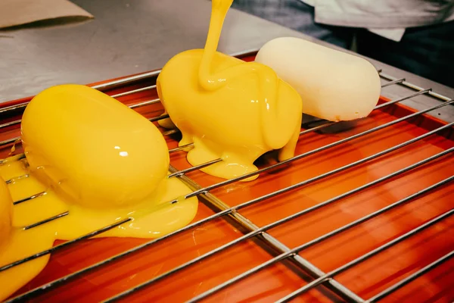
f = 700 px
Prompt: Can the hand, opened 0.6 inches, get around the oval dessert @ column 324, row 78? Reply YES or NO.
Response: NO

